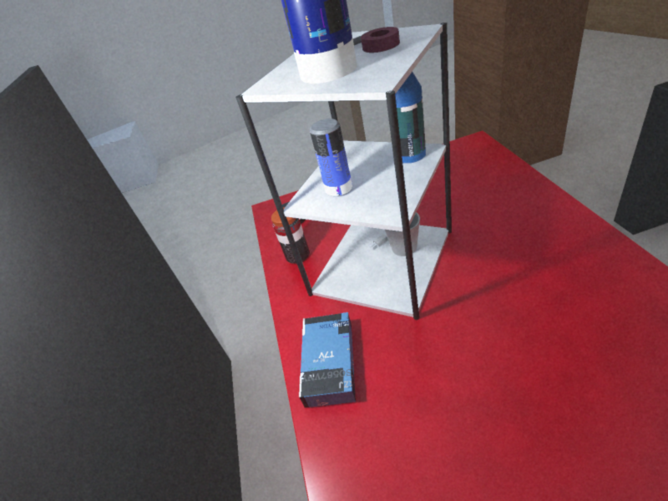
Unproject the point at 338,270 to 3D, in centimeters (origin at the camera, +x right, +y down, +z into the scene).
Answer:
(1.1, 4.5, 95.6)

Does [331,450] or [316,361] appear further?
[316,361]

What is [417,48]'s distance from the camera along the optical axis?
62.9 cm

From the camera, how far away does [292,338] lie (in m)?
0.848

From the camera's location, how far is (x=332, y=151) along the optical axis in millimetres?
712

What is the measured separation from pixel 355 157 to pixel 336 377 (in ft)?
1.462

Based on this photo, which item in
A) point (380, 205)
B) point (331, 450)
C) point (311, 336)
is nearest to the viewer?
point (331, 450)

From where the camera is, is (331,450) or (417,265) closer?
(331,450)

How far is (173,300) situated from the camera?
1262 millimetres

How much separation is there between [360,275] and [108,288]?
1.803ft

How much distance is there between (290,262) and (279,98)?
47.9cm

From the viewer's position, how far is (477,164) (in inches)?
46.21

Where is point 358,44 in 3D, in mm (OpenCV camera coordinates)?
(42, -349, 702)

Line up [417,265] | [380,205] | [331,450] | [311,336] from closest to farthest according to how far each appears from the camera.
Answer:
[331,450] → [380,205] → [311,336] → [417,265]

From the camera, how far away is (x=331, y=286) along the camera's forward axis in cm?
92.1

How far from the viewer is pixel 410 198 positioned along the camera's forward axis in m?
0.728

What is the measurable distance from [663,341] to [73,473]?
95.3 cm

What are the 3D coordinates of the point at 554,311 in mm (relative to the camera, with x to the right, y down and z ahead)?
(410, 114, 769)

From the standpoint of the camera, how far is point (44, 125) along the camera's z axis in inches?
33.88

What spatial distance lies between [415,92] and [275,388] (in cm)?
119.5

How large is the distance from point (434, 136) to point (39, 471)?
8.495 feet

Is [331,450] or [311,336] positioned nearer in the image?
[331,450]

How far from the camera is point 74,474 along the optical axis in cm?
61.7
